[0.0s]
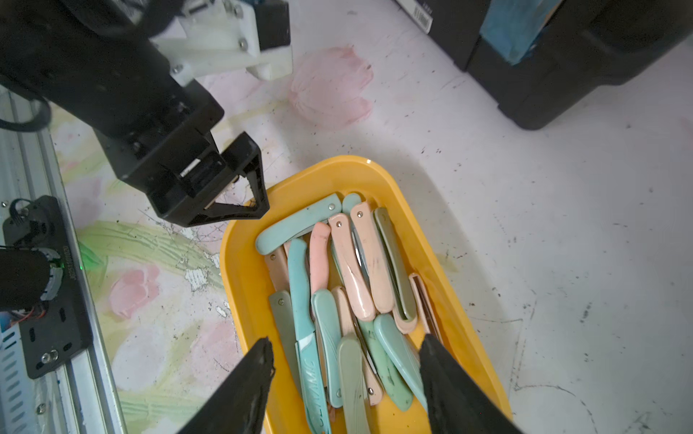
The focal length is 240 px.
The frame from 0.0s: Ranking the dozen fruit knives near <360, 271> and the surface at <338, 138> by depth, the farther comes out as the surface at <338, 138>.
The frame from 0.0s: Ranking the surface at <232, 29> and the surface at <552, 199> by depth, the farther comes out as the surface at <552, 199>.
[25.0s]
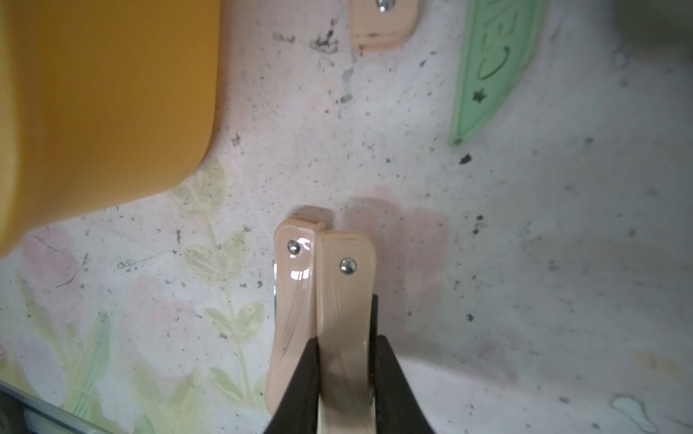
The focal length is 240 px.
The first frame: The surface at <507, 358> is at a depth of 8.7 inches.
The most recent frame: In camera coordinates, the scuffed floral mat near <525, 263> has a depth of 3.5 inches.
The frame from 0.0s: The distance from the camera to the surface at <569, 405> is 8.2 inches.
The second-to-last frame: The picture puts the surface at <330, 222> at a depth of 9.6 inches.
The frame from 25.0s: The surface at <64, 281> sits 6.4 inches from the camera.
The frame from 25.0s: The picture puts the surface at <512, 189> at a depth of 3.3 inches.
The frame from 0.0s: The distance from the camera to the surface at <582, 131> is 9.9 inches.
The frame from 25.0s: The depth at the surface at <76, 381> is 7.3 inches.
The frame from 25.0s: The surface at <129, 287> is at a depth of 5.7 inches.
